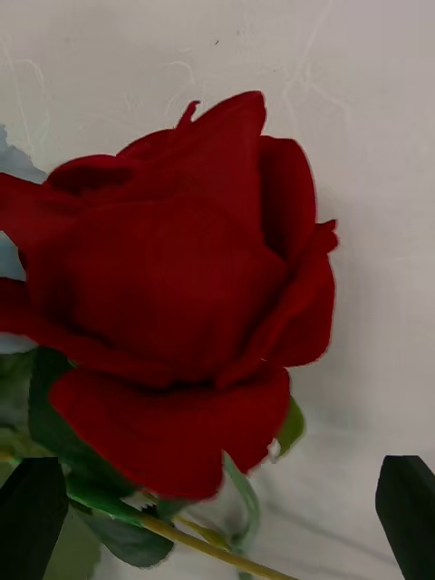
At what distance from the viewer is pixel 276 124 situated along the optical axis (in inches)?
4.16

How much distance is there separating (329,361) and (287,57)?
9.2cm

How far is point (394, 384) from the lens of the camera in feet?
0.360

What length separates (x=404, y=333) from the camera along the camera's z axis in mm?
107

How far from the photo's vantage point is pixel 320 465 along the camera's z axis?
120mm

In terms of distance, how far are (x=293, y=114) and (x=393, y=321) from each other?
6.9cm

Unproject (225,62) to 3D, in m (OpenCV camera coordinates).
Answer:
(0.004, -0.069, 0.106)

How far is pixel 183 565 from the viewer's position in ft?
0.459

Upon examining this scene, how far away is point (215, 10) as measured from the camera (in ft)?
0.343

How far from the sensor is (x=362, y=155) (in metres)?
0.102

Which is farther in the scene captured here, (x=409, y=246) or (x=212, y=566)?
(x=212, y=566)

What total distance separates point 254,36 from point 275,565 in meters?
0.179

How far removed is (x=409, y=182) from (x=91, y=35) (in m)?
0.109

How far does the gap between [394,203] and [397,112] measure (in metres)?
0.025

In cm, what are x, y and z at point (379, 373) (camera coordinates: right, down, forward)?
(5.2, 2.6, 11.0)

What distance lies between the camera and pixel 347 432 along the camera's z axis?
0.116 m

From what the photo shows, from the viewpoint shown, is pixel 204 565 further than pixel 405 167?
Yes

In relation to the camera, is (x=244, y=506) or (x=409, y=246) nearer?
(x=409, y=246)

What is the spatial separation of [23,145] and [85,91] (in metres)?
0.030

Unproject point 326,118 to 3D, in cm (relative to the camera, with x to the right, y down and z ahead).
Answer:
(3.3, -5.0, 10.2)

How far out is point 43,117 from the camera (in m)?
0.123
